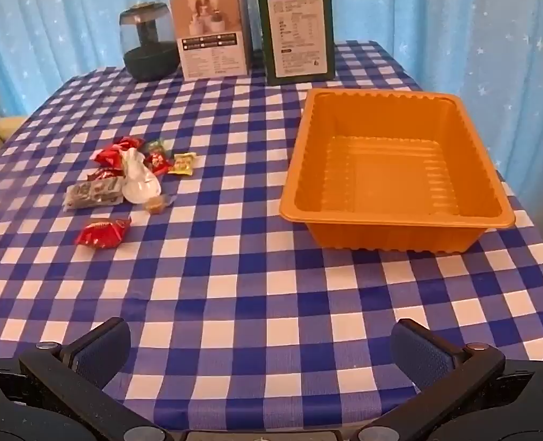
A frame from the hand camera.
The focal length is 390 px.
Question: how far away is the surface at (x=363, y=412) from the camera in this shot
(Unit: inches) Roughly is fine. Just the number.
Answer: 10

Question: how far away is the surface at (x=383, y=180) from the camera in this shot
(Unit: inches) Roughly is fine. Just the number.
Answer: 19

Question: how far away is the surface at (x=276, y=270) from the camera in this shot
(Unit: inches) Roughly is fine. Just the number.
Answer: 15

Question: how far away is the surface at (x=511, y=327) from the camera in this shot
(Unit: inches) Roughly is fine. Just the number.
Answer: 12

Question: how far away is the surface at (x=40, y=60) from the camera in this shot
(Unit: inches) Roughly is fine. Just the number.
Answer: 47

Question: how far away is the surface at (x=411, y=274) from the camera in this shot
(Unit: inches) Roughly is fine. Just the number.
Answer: 14

